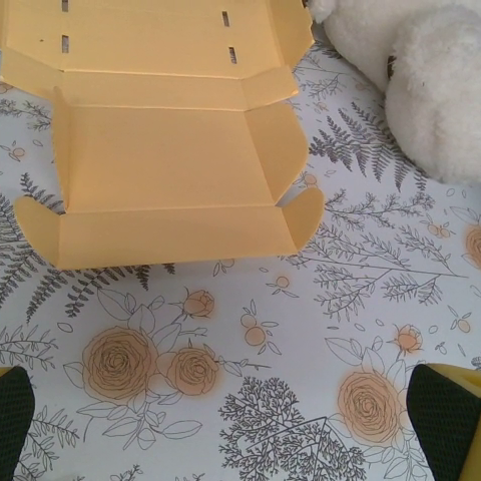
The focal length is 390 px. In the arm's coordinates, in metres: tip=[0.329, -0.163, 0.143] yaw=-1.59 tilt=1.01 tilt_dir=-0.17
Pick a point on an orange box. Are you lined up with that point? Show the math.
Orange box: at (169, 150)
Spot straight below the gripper: (164, 433)
Gap right in the image: about -0.008 m
Gap up in the image: about 0.187 m
Image right, in the arm's axes = (cos(yaw), sin(yaw)) = (cos(-1.59), sin(-1.59)) = (-0.019, -1.000)
Image up, in the arm's axes = (-sin(yaw), cos(yaw)) = (1.000, -0.019)
Move = gap right * image right + gap up * image up = -0.008 * (-0.019, -1.000) + 0.187 * (1.000, -0.019) = (0.187, 0.004) m
Target = tip + move = (0.329, -0.163) + (0.187, 0.004) = (0.516, -0.159) m
Distance to move = sqrt(0.187^2 + 0.004^2) = 0.187 m
Lined up (within 0.02 m)? 0.187 >= 0.02, so no
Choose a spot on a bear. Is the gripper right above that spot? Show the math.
Bear: at (450, 90)
Spot straight below the gripper: (164, 433)
Gap right in the image: about 0.177 m
Gap up in the image: about 0.207 m
Image right, in the arm's axes = (cos(yaw), sin(yaw)) = (cos(-1.59), sin(-1.59)) = (-0.019, -1.000)
Image up, in the arm's axes = (-sin(yaw), cos(yaw)) = (1.000, -0.019)
Move = gap right * image right + gap up * image up = 0.177 * (-0.019, -1.000) + 0.207 * (1.000, -0.019) = (0.204, -0.181) m
Target = tip + move = (0.329, -0.163) + (0.204, -0.181) = (0.533, -0.344) m
Distance to move = sqrt(0.204^2 + (-0.181)^2) = 0.273 m
Lined up (within 0.02 m)? 0.273 >= 0.02, so no
